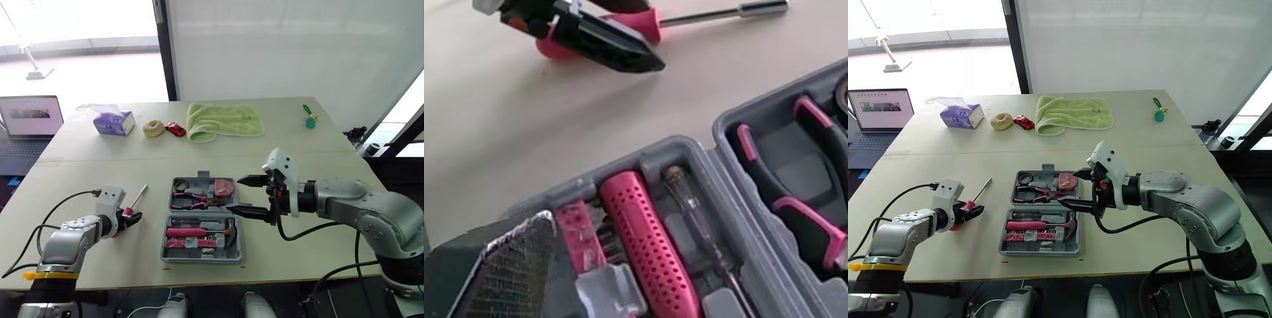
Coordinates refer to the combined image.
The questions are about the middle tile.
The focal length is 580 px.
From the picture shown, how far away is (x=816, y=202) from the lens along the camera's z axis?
28.8cm

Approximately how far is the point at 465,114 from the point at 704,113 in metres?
0.169

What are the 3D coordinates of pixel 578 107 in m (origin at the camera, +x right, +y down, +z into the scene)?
(-0.037, -0.033, 0.388)

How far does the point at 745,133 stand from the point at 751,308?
0.099 m

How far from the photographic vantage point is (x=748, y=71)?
36.7 cm

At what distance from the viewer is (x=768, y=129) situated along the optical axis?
32.1 centimetres

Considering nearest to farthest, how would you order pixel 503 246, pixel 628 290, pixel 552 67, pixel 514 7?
1. pixel 503 246
2. pixel 628 290
3. pixel 514 7
4. pixel 552 67

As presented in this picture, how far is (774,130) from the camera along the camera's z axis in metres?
0.321

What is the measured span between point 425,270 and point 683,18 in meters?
0.356

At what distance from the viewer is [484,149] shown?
389 mm

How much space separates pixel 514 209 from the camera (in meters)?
0.308

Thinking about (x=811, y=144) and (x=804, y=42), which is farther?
(x=804, y=42)

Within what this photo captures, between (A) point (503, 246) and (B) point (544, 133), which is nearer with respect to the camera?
(A) point (503, 246)

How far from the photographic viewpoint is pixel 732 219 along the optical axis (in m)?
0.280

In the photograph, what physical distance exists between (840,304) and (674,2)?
264 mm

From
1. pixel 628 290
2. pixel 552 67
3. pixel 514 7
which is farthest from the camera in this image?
pixel 552 67

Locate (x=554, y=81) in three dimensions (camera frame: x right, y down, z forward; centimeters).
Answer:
(-5.5, -5.2, 40.9)

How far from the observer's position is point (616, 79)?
39.5cm

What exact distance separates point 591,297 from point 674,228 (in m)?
0.055

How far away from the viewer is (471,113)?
414 mm

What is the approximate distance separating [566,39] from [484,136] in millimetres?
91

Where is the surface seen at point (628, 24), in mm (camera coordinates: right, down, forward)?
(-4, -89, 394)

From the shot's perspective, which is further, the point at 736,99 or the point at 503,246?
the point at 736,99
